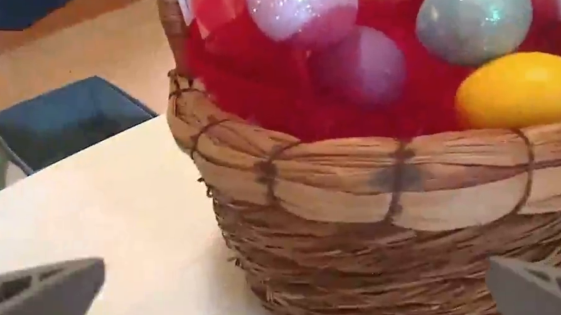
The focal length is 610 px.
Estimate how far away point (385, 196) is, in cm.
19.7
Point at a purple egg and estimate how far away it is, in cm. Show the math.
Location: (361, 69)
Opposite edges: (339, 44), (400, 95)
Apparent span = √((400 - 339)² + (95 - 44)²) = 80 px
Real span ≈ 3.5 cm
Distance = focal length · real span / apparent span = 610 · 3.5 / 80 = 26.7 cm
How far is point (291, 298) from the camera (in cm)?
25.9
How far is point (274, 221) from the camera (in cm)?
22.8
